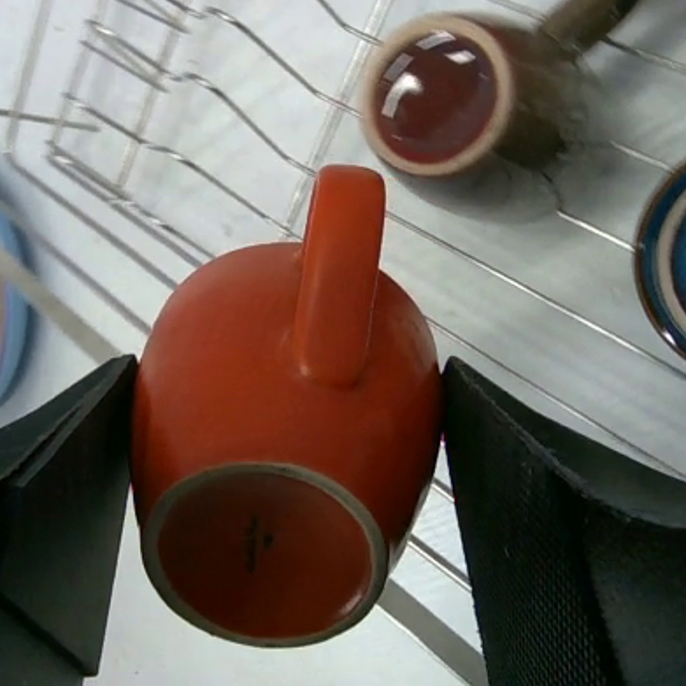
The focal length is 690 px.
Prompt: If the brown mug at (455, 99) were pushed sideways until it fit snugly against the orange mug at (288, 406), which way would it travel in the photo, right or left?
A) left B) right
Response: A

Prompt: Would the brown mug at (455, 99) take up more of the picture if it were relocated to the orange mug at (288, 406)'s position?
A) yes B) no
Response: A

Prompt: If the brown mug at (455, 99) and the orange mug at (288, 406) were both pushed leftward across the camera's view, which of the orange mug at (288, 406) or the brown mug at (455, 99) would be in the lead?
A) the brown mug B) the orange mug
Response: B

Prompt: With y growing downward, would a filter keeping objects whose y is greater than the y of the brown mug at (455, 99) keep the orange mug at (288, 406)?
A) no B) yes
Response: B

